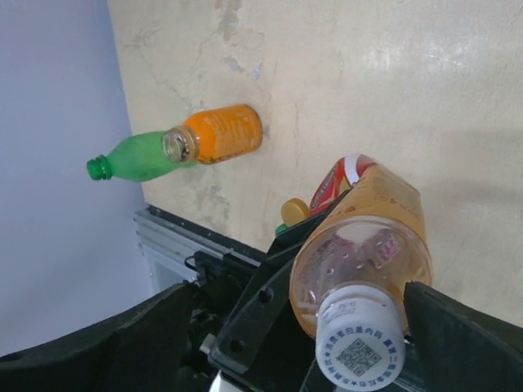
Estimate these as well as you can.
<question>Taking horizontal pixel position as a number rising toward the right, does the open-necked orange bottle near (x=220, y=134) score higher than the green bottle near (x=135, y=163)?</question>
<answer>Yes.</answer>
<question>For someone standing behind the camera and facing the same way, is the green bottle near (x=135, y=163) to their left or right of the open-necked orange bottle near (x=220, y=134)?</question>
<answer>Left.</answer>
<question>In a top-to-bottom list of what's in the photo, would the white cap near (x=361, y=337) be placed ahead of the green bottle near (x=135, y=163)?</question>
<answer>No.</answer>
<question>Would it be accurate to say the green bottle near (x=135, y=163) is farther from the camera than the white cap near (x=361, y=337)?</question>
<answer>Yes.</answer>
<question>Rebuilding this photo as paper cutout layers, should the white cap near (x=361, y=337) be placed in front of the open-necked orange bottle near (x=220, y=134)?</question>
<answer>Yes.</answer>
